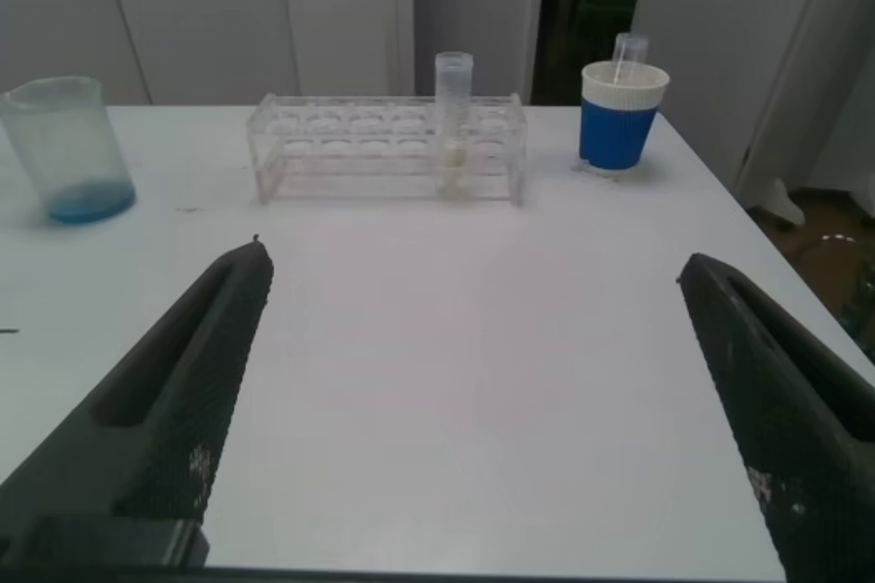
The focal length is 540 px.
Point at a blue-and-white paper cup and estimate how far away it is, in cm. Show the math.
Position in the image: (621, 103)
Opposite edges: (581, 115), (652, 118)
Apparent size = sqrt((652 - 581)^2 + (118 - 115)^2) = 71 px
Actual size ≈ 6.4 cm
Depth = focal length * actual size / apparent size = 540 * 6.4 / 71 = 48.7 cm
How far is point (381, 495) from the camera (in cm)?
26.7
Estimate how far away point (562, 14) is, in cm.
246.4
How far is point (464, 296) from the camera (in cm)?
38.3
